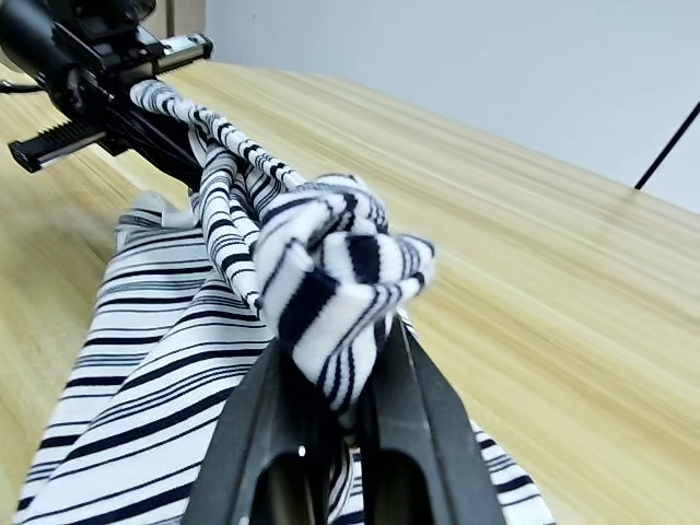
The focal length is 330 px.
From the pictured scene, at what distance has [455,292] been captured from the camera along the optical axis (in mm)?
253

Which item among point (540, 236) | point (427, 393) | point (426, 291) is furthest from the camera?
point (540, 236)

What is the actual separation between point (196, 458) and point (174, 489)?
11 mm

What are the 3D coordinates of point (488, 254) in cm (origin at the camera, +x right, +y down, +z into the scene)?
(13.3, -2.7, 31.8)

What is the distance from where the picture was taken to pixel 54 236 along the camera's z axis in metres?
0.202

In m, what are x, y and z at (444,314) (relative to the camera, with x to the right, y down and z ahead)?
(0.066, 0.022, 0.228)

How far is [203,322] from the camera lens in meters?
0.163

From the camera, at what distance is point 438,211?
1.225 ft

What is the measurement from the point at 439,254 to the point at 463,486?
10.14 inches

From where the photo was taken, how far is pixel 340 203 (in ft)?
0.211

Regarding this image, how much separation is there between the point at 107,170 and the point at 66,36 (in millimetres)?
130

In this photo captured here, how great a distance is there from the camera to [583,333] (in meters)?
0.249

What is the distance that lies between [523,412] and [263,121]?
49.7 centimetres

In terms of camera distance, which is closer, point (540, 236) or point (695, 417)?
point (695, 417)

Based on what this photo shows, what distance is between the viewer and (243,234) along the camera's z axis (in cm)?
13.7

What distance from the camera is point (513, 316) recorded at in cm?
24.5

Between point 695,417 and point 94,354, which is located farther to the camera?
point 695,417

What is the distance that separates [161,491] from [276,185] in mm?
125

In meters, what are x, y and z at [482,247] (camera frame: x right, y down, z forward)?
(0.132, -0.034, 0.326)

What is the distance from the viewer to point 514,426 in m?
0.167

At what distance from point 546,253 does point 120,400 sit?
0.376m

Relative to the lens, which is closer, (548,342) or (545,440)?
(545,440)

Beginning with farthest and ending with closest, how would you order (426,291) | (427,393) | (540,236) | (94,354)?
(540,236) → (426,291) → (94,354) → (427,393)
